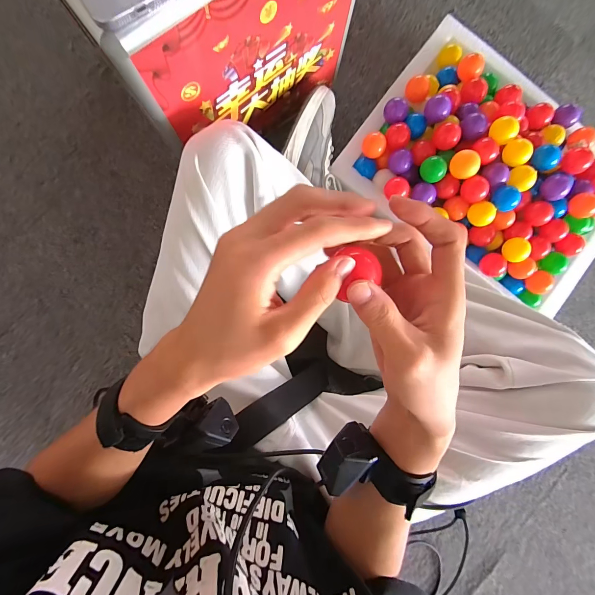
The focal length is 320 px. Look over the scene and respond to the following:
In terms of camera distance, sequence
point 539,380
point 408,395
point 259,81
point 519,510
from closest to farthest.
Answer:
1. point 408,395
2. point 539,380
3. point 259,81
4. point 519,510

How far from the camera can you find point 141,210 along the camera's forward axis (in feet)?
1.794

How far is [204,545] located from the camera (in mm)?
233

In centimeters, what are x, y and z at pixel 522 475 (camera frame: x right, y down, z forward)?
(25.3, 20.1, 35.8)

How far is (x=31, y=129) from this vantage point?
0.535 meters

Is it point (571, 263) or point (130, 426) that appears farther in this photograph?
point (571, 263)

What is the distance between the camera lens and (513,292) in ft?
1.748

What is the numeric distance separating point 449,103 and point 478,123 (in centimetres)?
5.2

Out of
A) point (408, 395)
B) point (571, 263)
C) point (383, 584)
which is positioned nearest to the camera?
point (408, 395)

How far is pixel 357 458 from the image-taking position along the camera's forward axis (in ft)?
0.801

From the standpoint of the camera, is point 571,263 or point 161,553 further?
point 571,263

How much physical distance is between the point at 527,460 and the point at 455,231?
1.040 ft

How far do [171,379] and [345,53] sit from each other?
637mm

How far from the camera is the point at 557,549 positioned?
1.931 ft

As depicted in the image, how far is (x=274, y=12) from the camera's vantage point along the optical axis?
332 mm

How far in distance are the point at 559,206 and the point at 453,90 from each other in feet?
0.815

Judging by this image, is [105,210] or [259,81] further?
[105,210]

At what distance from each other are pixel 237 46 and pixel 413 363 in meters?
0.368

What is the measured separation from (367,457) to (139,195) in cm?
53.3

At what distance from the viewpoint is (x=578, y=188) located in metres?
0.515

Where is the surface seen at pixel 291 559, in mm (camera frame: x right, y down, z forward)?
(-5, 225, 272)

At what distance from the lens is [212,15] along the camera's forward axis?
0.288 meters

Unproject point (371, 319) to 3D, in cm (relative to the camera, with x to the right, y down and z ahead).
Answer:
(4.4, 1.3, 18.8)
